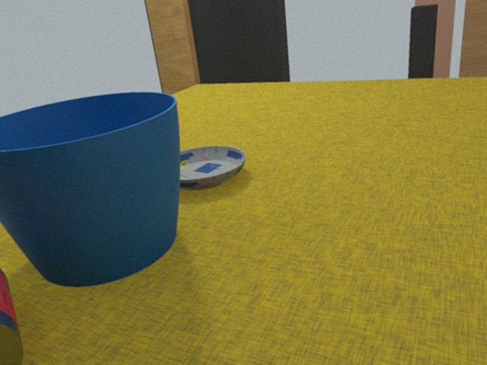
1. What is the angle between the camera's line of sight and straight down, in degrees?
67
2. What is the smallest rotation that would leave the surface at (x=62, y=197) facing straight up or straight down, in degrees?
81
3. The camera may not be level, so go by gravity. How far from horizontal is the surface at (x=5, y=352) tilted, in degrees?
90
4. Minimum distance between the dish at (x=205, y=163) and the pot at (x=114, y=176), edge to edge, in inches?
1.4
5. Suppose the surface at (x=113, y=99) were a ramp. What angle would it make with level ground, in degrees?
86
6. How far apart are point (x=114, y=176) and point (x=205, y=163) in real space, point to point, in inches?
9.9
